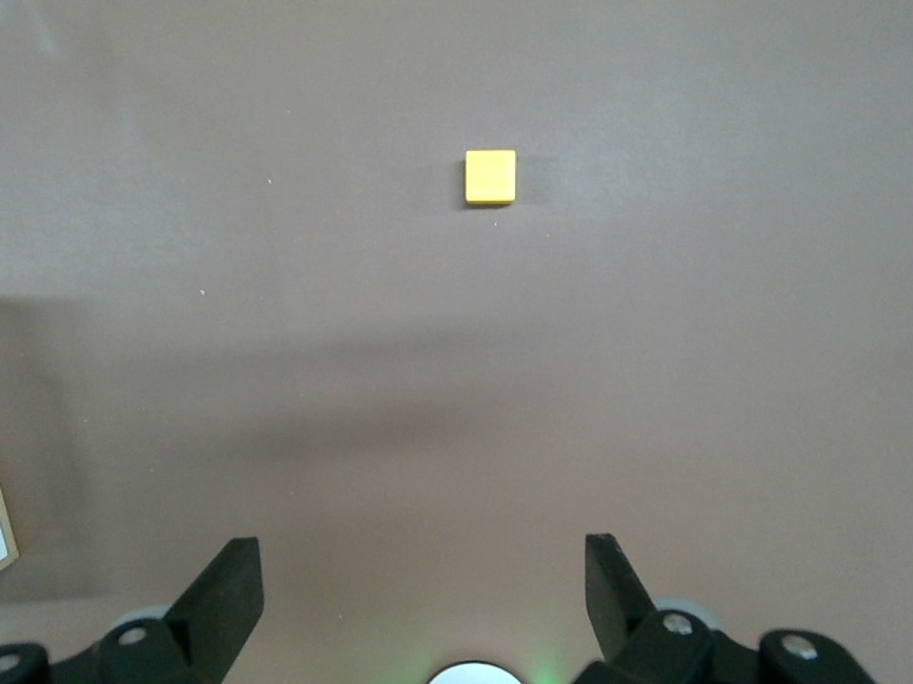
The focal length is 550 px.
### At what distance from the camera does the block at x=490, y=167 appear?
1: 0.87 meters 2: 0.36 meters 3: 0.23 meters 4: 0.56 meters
4

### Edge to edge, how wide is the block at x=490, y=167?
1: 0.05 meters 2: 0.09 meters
1

